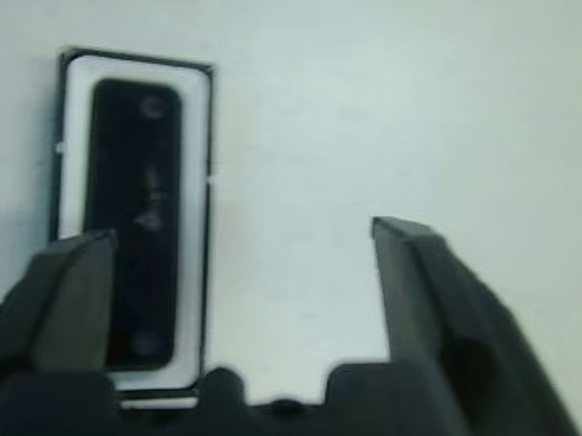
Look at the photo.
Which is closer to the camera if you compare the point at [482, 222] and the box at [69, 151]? the box at [69, 151]
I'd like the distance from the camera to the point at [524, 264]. 8.8 inches
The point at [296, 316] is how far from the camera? 7.3 inches
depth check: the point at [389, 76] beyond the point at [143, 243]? yes
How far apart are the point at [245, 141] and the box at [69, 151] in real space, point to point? 2.6 inches
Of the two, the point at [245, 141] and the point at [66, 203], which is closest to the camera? the point at [66, 203]
